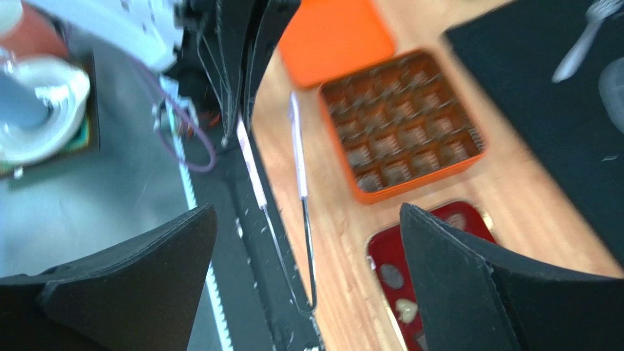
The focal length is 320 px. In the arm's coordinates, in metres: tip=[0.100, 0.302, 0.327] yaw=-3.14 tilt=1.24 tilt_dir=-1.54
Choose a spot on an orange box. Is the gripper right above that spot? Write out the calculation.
Orange box: pixel (403, 130)
Spot straight below the gripper: (329, 263)
Gap right in the image ≈ 0.116 m
Gap up in the image ≈ 0.187 m
Image right, in the arm's axes = (cos(yaw), sin(yaw)) = (cos(-3.14), sin(-3.14)) = (-1.000, -0.002)
Image up, in the arm's axes = (-sin(yaw), cos(yaw)) = (0.002, -1.000)
Move = gap right · image right + gap up · image up = 0.116 · (-1.000, -0.002) + 0.187 · (0.002, -1.000) = (-0.116, -0.187) m
Goal = tip + move = (0.100, 0.302) + (-0.116, -0.187) = (-0.016, 0.115) m
Distance to move = √((-0.116)² + (-0.187)²) = 0.220 m
Lined up (within 0.02 m)? 0.220 ≥ 0.02, so no
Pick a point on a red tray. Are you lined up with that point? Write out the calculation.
Red tray: pixel (469, 218)
Spot straight below the gripper: (329, 263)
Gap right in the image ≈ 0.192 m
Gap up in the image ≈ 0.056 m
Image right, in the arm's axes = (cos(yaw), sin(yaw)) = (cos(-3.14), sin(-3.14)) = (-1.000, -0.002)
Image up, in the arm's axes = (-sin(yaw), cos(yaw)) = (0.002, -1.000)
Move = gap right · image right + gap up · image up = 0.192 · (-1.000, -0.002) + 0.056 · (0.002, -1.000) = (-0.192, -0.056) m
Goal = tip + move = (0.100, 0.302) + (-0.192, -0.056) = (-0.092, 0.246) m
Distance to move = √((-0.192)² + (-0.056)²) = 0.200 m
Lined up (within 0.02 m)? 0.200 ≥ 0.02, so no
